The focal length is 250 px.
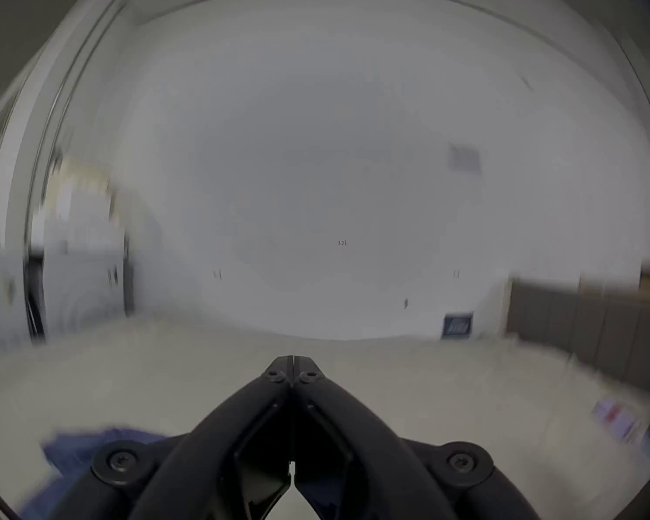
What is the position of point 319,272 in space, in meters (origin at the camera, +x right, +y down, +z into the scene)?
(-0.026, 0.062, 1.213)

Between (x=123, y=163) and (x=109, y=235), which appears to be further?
(x=123, y=163)

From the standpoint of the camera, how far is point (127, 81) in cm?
129.3

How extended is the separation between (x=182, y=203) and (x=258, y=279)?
651mm

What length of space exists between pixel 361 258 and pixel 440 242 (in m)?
0.42

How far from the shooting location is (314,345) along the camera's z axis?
1.06 m

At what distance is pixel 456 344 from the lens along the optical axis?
91.4 cm

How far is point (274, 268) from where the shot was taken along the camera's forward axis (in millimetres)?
1227

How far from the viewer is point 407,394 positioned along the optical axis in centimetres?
59.8

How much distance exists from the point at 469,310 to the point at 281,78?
1.68 metres

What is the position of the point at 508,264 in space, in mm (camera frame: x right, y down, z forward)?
(1022, 33, 1146)

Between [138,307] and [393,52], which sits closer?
[393,52]

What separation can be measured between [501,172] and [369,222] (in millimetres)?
862

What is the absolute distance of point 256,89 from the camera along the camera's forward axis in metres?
1.21

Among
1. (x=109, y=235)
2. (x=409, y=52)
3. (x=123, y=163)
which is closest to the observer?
(x=109, y=235)

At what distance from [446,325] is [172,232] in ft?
5.27

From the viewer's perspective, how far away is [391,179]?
118.2cm

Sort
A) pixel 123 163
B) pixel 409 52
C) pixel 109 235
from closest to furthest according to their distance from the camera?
pixel 109 235
pixel 409 52
pixel 123 163

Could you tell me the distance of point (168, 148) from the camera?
4.135 feet

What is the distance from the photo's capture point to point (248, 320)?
4.068ft

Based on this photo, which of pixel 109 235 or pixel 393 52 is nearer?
pixel 109 235

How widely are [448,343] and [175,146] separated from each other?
6.008 feet

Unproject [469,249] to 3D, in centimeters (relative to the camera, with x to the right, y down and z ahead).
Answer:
(75.3, -5.0, 116.2)
